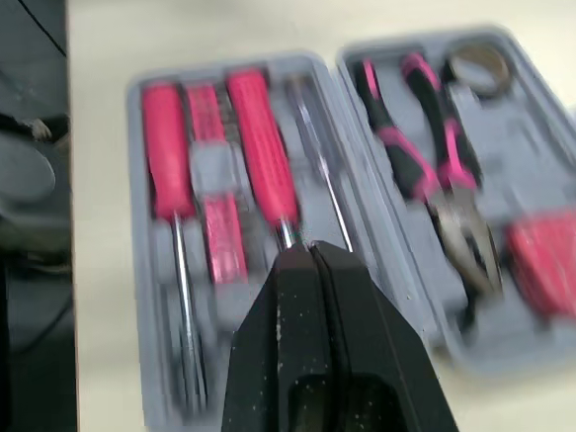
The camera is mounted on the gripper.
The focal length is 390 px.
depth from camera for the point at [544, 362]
about 18.5 cm
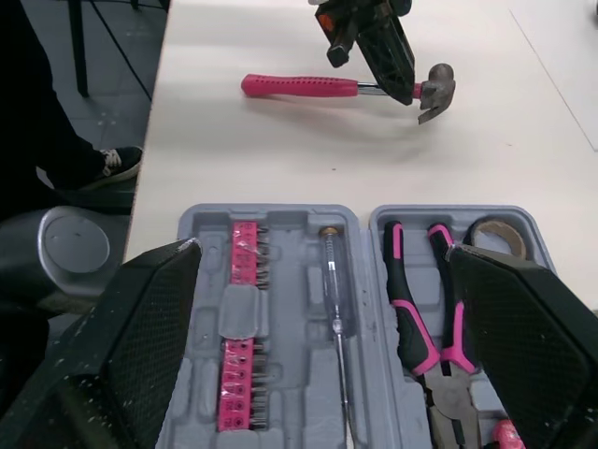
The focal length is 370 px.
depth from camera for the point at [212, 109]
about 31.9 cm
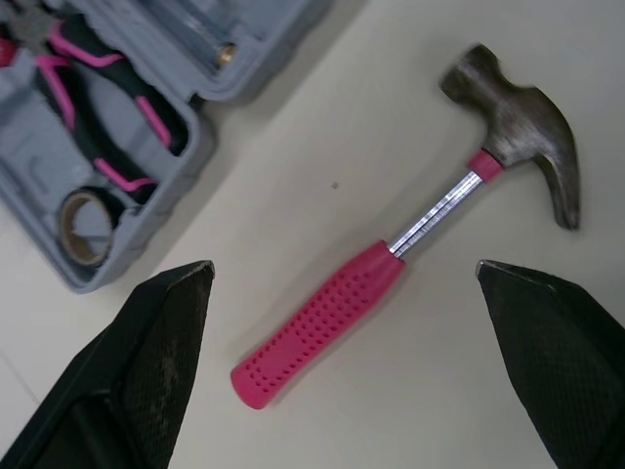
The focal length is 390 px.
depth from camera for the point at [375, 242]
about 16.1 cm
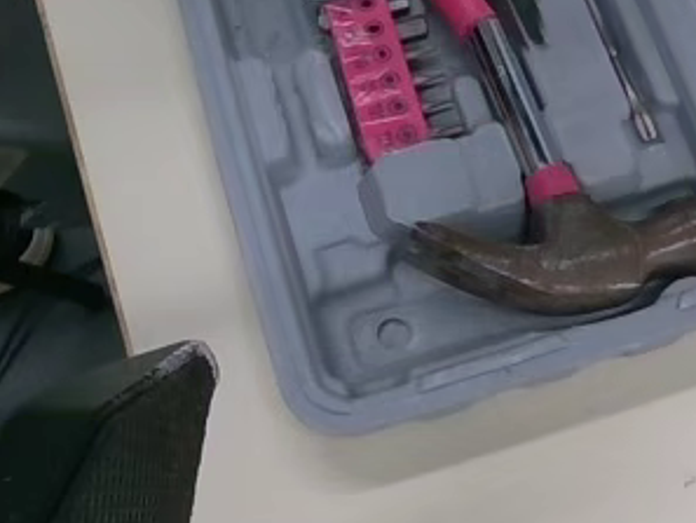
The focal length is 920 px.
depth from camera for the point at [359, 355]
about 21.7 cm
